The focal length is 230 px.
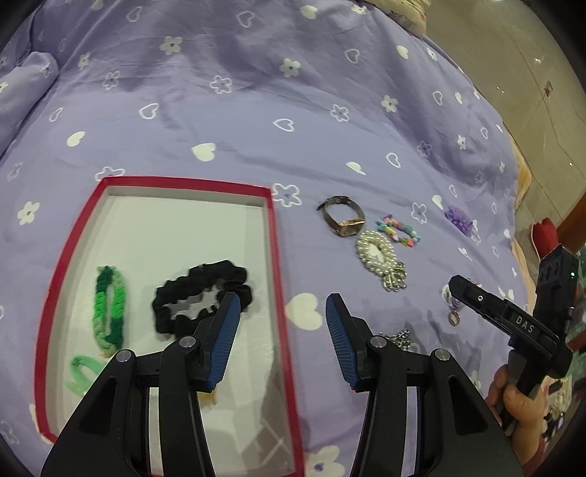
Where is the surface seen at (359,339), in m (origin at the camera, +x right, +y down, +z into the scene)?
(0.030, 0.038, 0.080)

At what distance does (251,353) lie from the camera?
0.168 meters

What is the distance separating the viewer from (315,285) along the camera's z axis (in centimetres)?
22.5

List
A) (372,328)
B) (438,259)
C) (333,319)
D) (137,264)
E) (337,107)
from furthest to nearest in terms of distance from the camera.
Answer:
(337,107) > (438,259) > (372,328) > (137,264) > (333,319)

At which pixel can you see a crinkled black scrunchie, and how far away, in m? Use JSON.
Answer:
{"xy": [201, 297], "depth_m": 0.182}

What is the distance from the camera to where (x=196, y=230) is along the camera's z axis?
0.742 ft

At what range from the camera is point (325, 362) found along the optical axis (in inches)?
7.00

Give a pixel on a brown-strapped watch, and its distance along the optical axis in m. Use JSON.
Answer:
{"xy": [342, 217], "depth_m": 0.294}

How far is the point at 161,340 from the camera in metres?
0.153

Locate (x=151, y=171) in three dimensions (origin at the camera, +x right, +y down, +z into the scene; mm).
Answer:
(-175, -93, 255)

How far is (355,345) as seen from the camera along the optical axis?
0.252 feet

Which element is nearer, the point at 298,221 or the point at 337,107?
the point at 298,221

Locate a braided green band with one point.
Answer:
(110, 308)

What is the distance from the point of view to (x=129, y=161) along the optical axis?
24.8 cm

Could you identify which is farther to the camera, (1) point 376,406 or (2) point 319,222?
(2) point 319,222

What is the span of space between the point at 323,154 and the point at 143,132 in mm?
296

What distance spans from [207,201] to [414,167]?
449 mm

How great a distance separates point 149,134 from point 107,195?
0.417ft

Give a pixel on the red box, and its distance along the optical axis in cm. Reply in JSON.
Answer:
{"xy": [275, 257], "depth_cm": 20.5}

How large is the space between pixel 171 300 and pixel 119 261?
7.9 cm

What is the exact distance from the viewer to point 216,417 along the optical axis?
0.419ft
